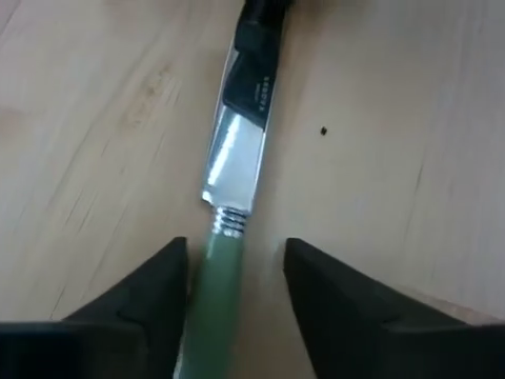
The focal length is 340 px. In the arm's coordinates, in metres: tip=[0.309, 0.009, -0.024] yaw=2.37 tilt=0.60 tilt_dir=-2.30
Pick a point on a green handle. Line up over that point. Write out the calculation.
Green handle: at (215, 304)
Spot straight below the gripper: (238, 252)
Error right in the image ≈ -0.007 m
Error up in the image ≈ -0.015 m
Image right, in the arm's axes = (cos(yaw), sin(yaw)) = (cos(2.37), sin(2.37)) = (-0.717, 0.697)
Image up, in the arm's axes = (-sin(yaw), cos(yaw)) = (-0.697, -0.717)
Move = error right × image right + error up × image up = -0.007 × (-0.717, 0.697) + (-0.015) × (-0.697, -0.717) = (0.015, 0.006) m
Target = tip + move = (0.309, 0.009) + (0.015, 0.006) = (0.324, 0.015) m
Distance to move = √(0.015² + 0.006²) = 0.016 m
Already lined up (within 0.02 m)? 0.016 < 0.02, so yes
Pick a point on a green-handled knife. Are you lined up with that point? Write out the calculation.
Green-handled knife: at (249, 77)
Spot straight below the gripper: (238, 252)
Error right in the image ≈ 0.003 m
Error up in the image ≈ 0.048 m
Image right, in the arm's axes = (cos(yaw), sin(yaw)) = (cos(2.37), sin(2.37)) = (-0.717, 0.697)
Image up, in the arm's axes = (-sin(yaw), cos(yaw)) = (-0.697, -0.717)
Move = error right × image right + error up × image up = 0.003 × (-0.717, 0.697) + 0.048 × (-0.697, -0.717) = (-0.036, -0.032) m
Target = tip + move = (0.309, 0.009) + (-0.036, -0.032) = (0.273, -0.023) m
Distance to move = √((-0.036)² + (-0.032)²) = 0.048 m
Lined up (within 0.02 m)? 0.048 ≥ 0.02, so no
